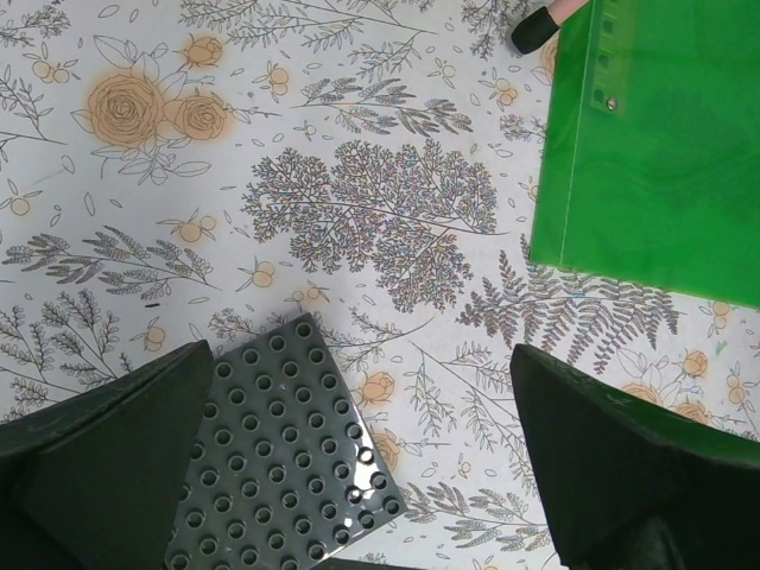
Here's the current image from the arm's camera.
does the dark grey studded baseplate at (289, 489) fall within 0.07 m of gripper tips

No

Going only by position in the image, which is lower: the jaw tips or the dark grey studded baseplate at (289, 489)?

The dark grey studded baseplate at (289, 489)

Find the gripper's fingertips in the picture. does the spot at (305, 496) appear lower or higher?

Lower

